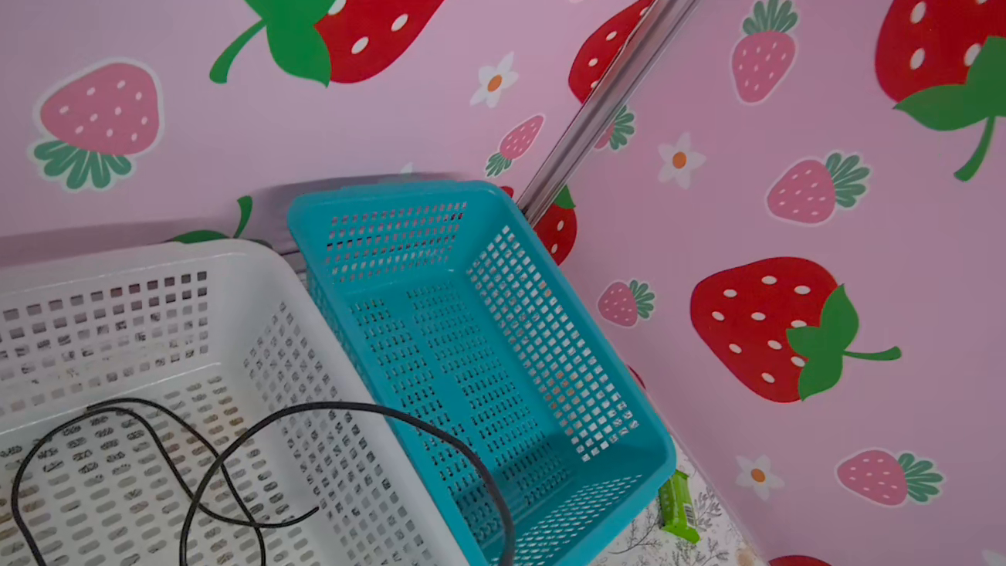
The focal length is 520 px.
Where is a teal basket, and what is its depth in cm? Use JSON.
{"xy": [387, 197], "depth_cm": 47.3}
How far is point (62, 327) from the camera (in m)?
0.311
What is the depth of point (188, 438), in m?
0.383
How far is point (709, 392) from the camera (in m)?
0.686
